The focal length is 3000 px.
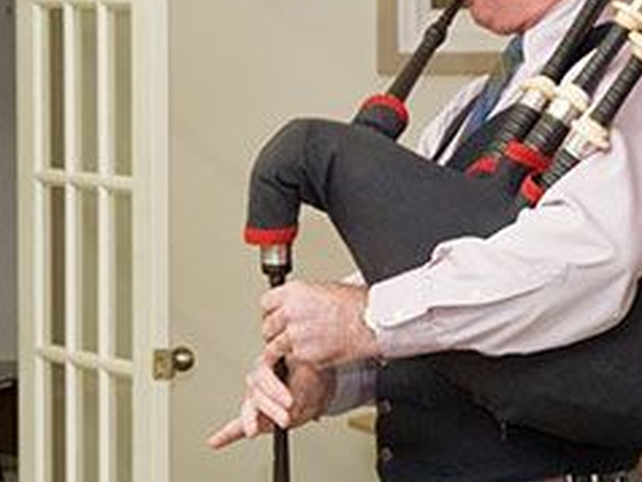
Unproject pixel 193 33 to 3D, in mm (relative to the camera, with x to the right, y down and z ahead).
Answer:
(-273, -445, 6463)

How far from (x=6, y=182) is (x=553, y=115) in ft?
22.5

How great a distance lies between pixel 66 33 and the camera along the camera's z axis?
616 centimetres

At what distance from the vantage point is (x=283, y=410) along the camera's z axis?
290cm

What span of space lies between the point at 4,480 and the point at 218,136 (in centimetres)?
269

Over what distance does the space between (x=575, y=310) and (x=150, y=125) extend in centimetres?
308

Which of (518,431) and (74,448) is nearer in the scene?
(518,431)

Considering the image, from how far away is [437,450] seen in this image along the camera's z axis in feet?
9.89

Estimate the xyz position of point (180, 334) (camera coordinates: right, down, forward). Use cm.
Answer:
(-30, 20, 646)

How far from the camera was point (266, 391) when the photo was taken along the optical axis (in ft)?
9.53

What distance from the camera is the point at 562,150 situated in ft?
9.22

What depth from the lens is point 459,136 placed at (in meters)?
3.10

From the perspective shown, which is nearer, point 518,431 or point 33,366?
point 518,431

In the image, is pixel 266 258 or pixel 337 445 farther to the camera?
pixel 337 445

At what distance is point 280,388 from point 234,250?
3.59 m

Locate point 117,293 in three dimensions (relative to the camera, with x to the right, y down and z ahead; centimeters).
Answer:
(-41, 11, 605)

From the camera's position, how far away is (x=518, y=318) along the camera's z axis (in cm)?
276

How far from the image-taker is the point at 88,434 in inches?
244

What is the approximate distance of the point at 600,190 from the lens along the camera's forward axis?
2.77m

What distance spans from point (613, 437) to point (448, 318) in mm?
235

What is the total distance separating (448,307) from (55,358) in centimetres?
358
